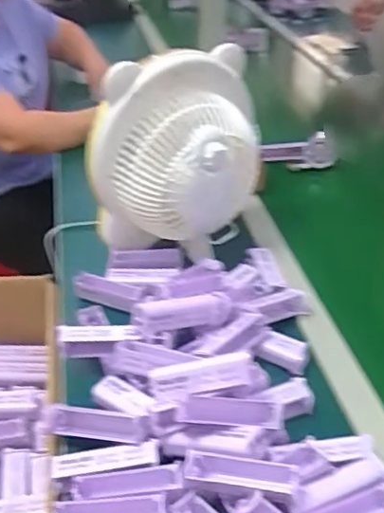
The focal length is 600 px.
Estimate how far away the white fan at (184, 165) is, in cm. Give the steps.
Opposite edges: (194, 50), (194, 261)
Real span: about 28.7 cm
Apparent span = 261 - 50 = 211 px
Distance = focal length * real span / apparent span = 600 * 28.7 / 211 = 81.6 cm
